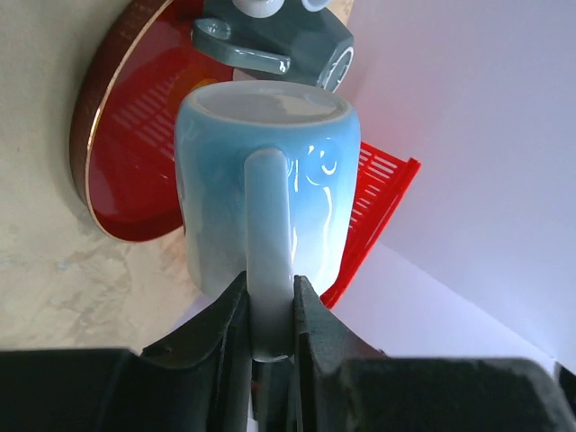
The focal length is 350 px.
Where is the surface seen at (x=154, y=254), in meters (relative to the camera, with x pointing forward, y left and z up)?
(0.494, 0.197, -0.050)

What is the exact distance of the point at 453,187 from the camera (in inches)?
29.26

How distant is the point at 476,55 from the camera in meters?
0.522

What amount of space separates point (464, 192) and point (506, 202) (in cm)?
7.9

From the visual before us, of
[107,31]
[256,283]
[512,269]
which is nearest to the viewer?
[256,283]

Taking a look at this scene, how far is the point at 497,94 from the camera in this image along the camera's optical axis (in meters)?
0.546

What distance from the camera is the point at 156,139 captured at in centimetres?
32.9

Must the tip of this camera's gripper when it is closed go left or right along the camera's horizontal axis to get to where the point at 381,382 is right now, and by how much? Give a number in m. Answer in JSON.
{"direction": "right", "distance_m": 0.016}

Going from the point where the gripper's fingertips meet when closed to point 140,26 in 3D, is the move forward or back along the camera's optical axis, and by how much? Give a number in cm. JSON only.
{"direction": "forward", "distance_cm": 6.1}

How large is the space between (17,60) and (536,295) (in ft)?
3.384

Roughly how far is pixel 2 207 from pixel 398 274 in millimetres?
959

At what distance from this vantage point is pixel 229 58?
251 mm

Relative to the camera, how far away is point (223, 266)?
151 millimetres

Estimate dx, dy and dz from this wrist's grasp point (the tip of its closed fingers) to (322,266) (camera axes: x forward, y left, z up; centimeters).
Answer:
(1.5, -2.2, 0.2)

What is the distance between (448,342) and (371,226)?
2.057 feet

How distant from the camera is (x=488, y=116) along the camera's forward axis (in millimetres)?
581

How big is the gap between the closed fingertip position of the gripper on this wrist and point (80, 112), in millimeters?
180

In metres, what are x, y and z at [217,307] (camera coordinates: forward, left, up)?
(0.099, 0.022, -0.025)

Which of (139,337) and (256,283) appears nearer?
(256,283)

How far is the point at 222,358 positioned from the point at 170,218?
1.285 ft

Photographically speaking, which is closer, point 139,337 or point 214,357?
point 214,357

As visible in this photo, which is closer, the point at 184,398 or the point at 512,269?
the point at 184,398

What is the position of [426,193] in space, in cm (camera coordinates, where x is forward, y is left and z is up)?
(80.2, -30.4, 5.7)

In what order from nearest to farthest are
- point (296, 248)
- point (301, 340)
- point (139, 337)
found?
point (301, 340) < point (296, 248) < point (139, 337)

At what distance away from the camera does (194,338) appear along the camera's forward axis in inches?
3.04

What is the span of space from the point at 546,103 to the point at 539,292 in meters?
0.513

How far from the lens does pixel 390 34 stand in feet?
1.880
